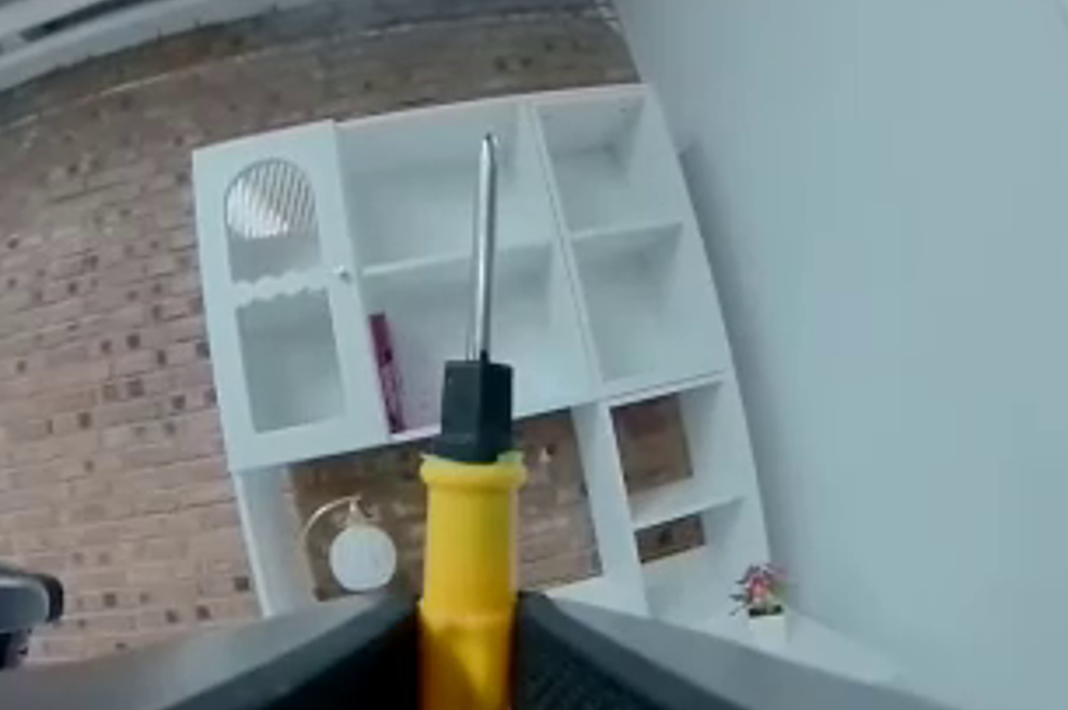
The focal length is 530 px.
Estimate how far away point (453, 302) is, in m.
1.273
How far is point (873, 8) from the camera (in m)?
0.665
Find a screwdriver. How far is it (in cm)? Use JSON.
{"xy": [460, 645], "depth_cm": 9.7}
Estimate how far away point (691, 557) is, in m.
1.215
